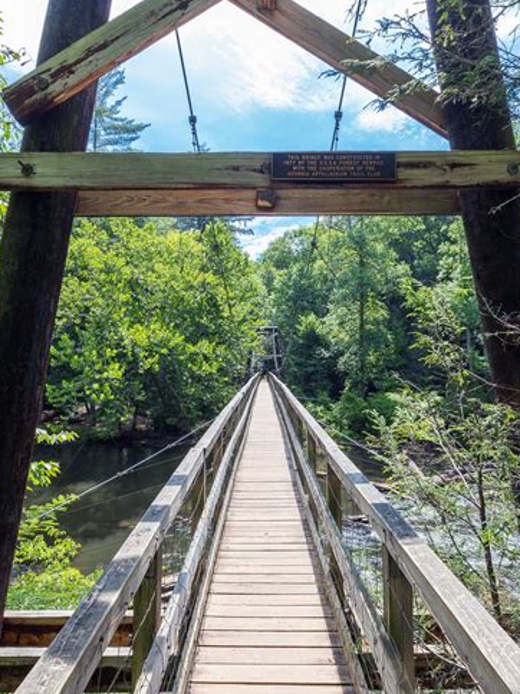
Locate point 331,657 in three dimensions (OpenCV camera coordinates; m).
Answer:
(0.32, 1.42, 2.23)

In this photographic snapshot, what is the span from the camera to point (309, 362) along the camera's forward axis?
29.5m

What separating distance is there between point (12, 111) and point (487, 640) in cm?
320

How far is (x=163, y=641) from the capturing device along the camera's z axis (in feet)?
4.79

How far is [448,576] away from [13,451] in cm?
229

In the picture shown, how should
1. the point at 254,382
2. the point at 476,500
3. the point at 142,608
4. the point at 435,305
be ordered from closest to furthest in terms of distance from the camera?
1. the point at 142,608
2. the point at 476,500
3. the point at 435,305
4. the point at 254,382

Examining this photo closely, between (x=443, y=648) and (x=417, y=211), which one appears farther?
(x=417, y=211)

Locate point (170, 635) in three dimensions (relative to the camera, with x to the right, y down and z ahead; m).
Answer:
(-0.29, 0.94, 1.58)

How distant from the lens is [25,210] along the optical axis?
2.71 meters

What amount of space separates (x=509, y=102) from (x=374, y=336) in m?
22.5

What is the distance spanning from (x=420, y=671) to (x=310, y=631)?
0.54m

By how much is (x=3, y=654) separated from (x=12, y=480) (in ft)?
2.65

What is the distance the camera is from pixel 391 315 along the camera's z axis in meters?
27.2

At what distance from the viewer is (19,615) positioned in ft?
8.98

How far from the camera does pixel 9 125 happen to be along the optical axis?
3430mm

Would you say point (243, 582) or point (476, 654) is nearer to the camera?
point (476, 654)

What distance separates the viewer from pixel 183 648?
2.03 metres

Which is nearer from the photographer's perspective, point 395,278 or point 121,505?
point 121,505

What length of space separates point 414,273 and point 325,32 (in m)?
29.6

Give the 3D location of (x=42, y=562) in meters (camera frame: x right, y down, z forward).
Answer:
(-4.12, 4.08, 9.26)

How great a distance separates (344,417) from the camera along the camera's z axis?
22.8m

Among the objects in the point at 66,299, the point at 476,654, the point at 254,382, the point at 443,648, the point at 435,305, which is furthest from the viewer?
the point at 254,382

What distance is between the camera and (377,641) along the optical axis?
4.89 feet
